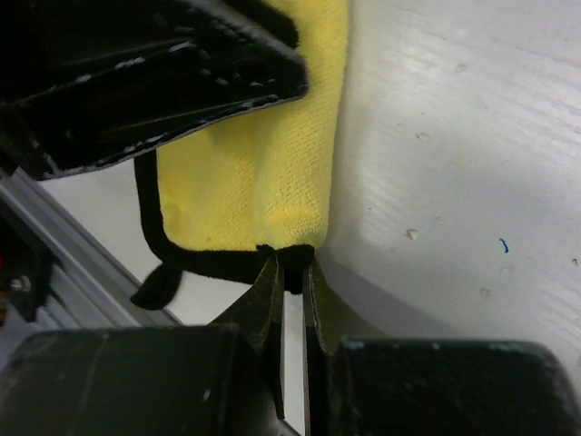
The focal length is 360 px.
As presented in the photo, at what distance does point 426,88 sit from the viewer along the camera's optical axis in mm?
127

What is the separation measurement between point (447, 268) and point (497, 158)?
0.137 feet

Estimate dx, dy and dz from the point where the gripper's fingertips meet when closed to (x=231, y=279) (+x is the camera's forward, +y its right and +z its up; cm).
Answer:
(2.0, -3.0, -0.8)

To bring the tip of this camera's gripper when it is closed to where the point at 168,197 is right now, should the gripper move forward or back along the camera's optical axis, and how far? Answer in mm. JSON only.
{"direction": "forward", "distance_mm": 24}

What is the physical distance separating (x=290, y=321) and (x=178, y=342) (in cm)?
14.0

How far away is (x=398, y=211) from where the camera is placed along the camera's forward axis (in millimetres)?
137

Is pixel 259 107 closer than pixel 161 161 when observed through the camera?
Yes

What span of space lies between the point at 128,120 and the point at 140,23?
1.13 inches

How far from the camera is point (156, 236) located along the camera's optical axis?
0.187 meters

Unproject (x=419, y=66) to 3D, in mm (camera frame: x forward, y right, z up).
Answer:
(127, 44, 56)

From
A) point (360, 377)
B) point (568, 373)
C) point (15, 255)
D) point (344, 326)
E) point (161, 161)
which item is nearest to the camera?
point (360, 377)

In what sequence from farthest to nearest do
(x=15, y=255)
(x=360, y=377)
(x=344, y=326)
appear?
1. (x=15, y=255)
2. (x=344, y=326)
3. (x=360, y=377)

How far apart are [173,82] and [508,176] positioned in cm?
11.0

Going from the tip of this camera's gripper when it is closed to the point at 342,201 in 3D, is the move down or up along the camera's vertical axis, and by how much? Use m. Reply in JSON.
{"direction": "up", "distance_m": 0.027}

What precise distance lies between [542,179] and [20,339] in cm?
41.6

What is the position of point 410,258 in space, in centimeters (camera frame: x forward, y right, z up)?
(13.6, 4.3, -1.3)

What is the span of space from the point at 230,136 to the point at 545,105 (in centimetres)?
11.3

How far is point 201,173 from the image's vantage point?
0.524 feet

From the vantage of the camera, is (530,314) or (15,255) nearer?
(530,314)

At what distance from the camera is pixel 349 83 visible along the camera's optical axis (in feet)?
0.463

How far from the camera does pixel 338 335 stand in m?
0.072

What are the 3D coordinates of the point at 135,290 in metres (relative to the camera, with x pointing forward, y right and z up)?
(0.230, -0.105, -0.043)

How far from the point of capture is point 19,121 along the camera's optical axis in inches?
3.55

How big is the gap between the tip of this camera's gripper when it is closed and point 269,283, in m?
0.039

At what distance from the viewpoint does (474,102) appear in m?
0.119

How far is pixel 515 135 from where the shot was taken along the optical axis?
0.114 meters

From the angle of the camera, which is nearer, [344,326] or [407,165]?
[344,326]
